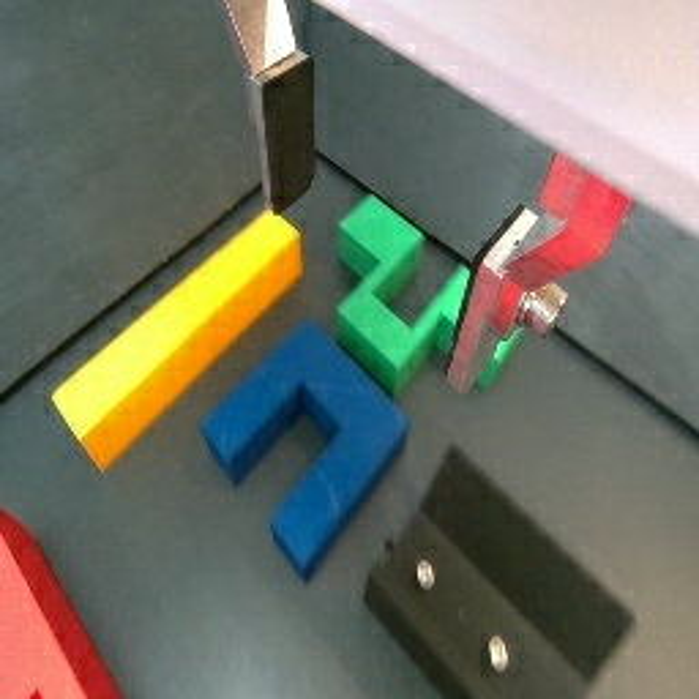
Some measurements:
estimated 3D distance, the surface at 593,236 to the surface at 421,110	0.357 m
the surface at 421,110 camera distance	0.410 m
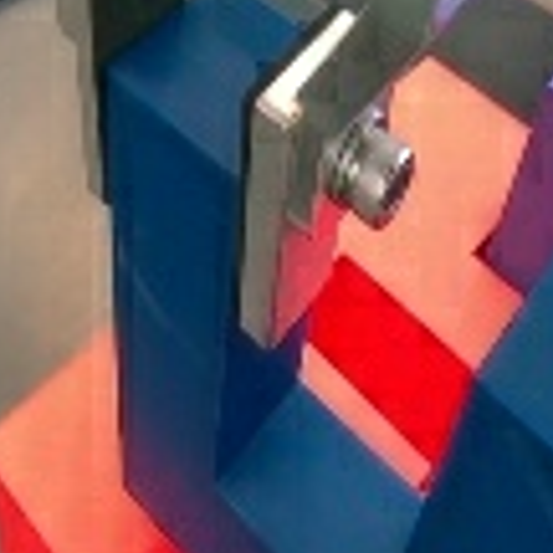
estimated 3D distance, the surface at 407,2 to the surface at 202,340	0.063 m
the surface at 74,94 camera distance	0.401 m
